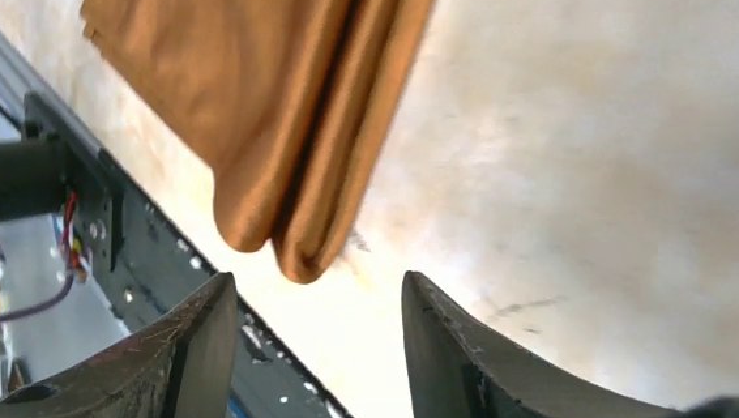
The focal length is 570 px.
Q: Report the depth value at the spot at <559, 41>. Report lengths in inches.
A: About 5.9 in.
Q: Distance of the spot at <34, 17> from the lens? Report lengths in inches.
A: It's 18.1 in away.
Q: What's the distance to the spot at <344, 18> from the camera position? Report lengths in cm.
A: I'd estimate 18.8 cm.
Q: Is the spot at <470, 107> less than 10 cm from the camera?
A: no
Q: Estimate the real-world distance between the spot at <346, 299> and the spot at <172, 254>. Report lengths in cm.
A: The distance is about 15.7 cm.
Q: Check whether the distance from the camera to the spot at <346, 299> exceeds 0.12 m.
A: yes
